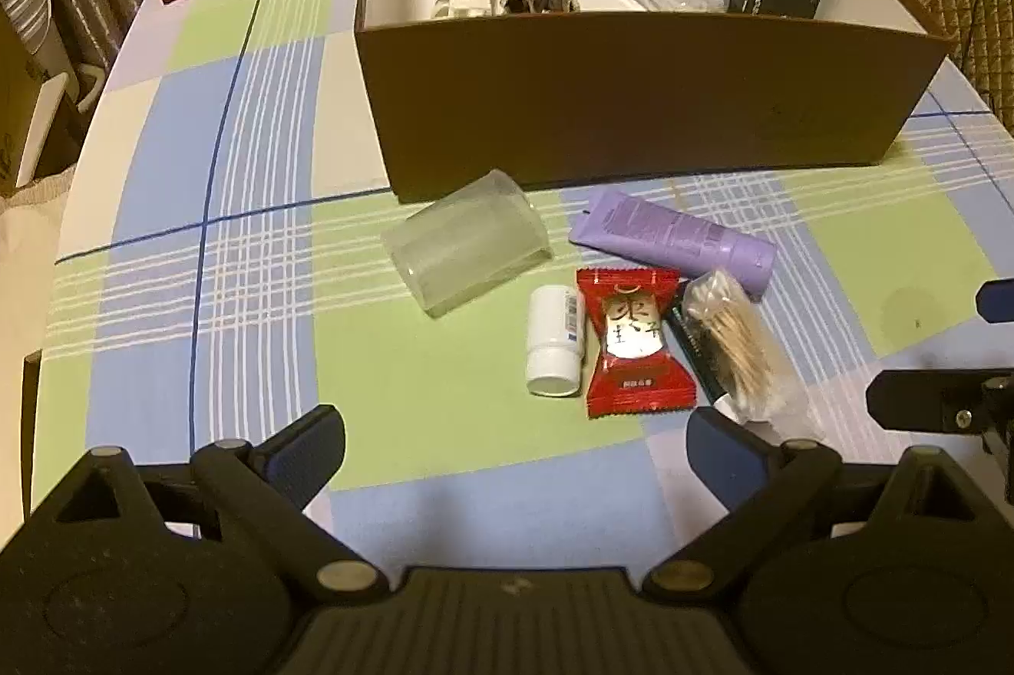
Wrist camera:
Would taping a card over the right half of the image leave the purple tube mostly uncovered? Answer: no
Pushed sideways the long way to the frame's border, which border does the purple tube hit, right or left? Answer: left
